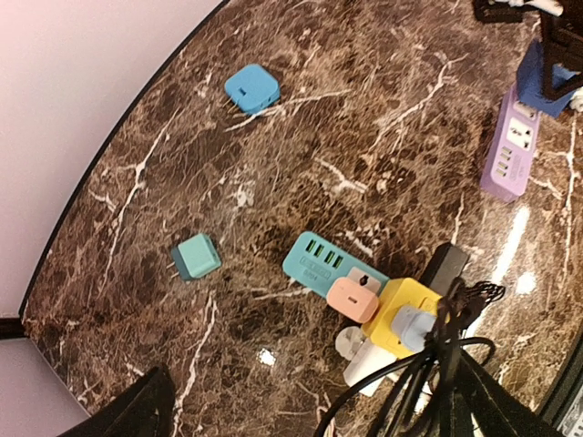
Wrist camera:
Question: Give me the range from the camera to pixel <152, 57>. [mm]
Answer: 434

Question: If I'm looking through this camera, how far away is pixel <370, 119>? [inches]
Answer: 14.1

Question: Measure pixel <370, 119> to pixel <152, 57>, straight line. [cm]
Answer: 35.9

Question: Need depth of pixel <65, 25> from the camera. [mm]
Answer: 280

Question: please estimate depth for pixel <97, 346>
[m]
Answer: 0.360

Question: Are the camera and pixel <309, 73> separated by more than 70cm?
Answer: no

